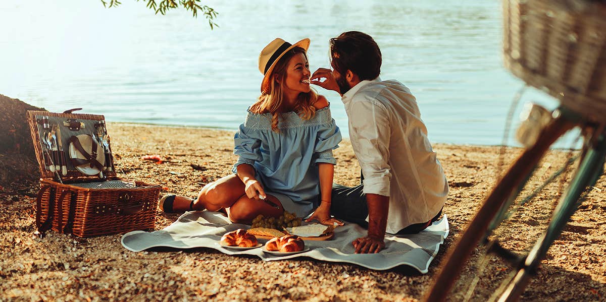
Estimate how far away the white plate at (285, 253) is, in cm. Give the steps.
Edges: (261, 250), (309, 250)
Physical size ≈ 27.6 cm
Size in the image = 309 - 261 = 48 px
Focal length ≈ 580 px
Distance from the camera = focal length * physical size / size in the image = 580 * 27.6 / 48 = 333.5 cm
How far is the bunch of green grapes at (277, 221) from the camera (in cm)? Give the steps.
Edges: (251, 225), (302, 219)
Physical size ≈ 34.4 cm
Size in the image = sqrt((302 - 251)^2 + (225 - 219)^2) = 51 px
Distance from the camera = focal length * physical size / size in the image = 580 * 34.4 / 51 = 391.2 cm
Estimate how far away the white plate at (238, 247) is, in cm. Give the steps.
Edges: (220, 246), (262, 245)
Physical size ≈ 24.8 cm
Size in the image = sqrt((262 - 220)^2 + (246 - 245)^2) = 42 px
Distance from the camera = focal length * physical size / size in the image = 580 * 24.8 / 42 = 342.5 cm
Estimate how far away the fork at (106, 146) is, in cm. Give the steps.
Edges: (102, 121), (109, 172)
Physical size ≈ 36.5 cm
Size in the image = sqrt((109 - 102)^2 + (172 - 121)^2) = 51 px
Distance from the camera = focal length * physical size / size in the image = 580 * 36.5 / 51 = 415.1 cm
